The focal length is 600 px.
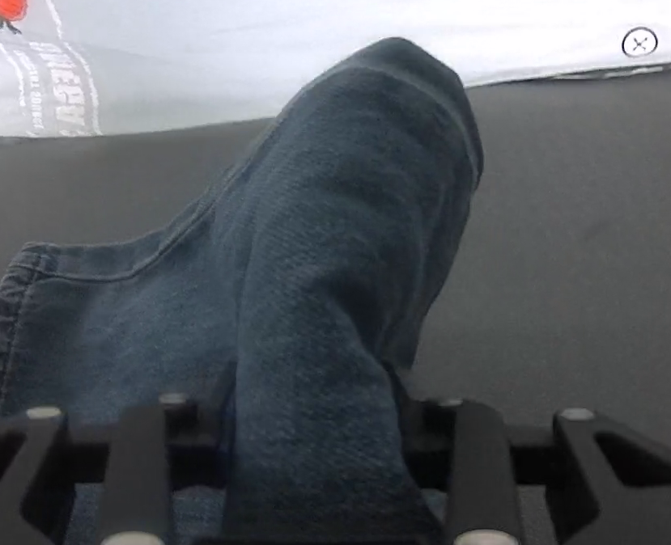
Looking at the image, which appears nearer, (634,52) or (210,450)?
(210,450)

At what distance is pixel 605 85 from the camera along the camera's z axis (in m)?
0.443

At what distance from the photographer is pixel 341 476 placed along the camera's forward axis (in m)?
0.090

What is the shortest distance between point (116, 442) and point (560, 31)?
1.248 feet

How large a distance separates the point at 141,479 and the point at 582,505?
2.22 inches

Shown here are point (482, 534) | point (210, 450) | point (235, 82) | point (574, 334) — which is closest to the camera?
point (482, 534)

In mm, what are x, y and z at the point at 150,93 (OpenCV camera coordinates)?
(-137, -131, 419)

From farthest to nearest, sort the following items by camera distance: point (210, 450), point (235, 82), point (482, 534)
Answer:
point (235, 82), point (210, 450), point (482, 534)

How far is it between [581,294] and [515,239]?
0.062 meters

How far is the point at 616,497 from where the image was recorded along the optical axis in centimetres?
6.4

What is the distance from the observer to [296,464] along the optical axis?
92 mm

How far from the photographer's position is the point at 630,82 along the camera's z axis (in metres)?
0.437

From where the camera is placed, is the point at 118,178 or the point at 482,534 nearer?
the point at 482,534

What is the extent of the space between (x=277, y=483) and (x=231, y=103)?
37.5 cm

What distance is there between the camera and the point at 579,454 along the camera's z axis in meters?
0.078

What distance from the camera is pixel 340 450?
0.305ft

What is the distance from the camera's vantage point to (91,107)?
0.436 metres

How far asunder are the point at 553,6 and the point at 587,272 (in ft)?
0.560

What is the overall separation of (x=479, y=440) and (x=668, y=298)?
0.896 ft

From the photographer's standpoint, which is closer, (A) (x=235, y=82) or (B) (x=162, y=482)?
(B) (x=162, y=482)

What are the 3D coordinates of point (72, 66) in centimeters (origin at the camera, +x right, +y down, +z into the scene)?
(-19.5, -15.0, 39.9)

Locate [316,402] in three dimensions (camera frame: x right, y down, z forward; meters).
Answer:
(-0.003, 0.022, 0.099)

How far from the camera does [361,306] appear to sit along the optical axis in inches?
4.42
